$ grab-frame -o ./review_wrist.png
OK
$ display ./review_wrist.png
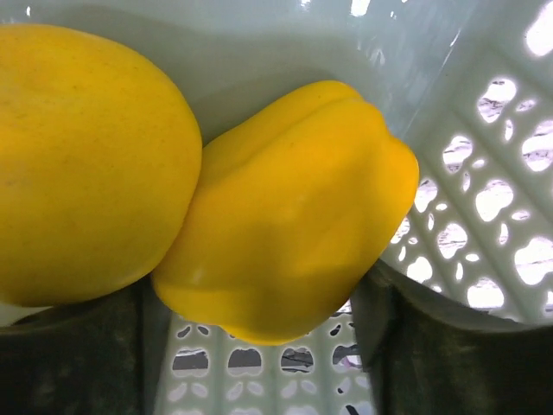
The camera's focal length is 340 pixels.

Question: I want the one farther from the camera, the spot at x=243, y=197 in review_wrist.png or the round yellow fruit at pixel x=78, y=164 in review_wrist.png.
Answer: The spot at x=243, y=197 in review_wrist.png.

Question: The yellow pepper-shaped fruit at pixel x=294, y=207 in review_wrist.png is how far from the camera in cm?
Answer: ~9.3 cm.

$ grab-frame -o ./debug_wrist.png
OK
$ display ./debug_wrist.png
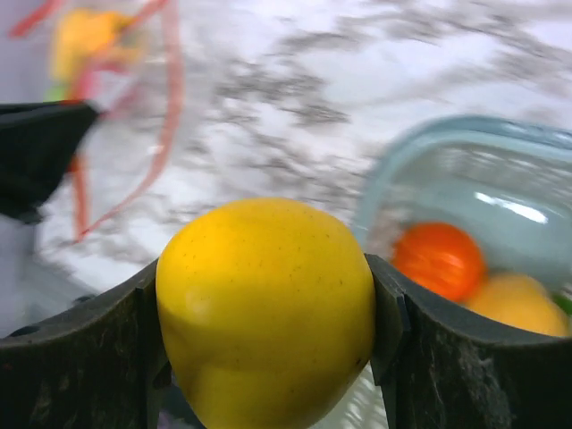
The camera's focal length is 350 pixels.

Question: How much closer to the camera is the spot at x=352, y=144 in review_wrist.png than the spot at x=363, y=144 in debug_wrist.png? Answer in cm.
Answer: 31.6 cm.

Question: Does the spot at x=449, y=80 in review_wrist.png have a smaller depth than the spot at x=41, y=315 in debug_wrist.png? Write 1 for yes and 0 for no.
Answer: 1

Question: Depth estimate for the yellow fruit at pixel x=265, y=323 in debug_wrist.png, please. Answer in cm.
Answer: ~8.9 cm.

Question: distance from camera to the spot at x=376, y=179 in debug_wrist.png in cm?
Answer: ~24.1 cm.

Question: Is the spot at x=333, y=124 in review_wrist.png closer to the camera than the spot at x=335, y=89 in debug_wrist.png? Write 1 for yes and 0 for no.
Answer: 1

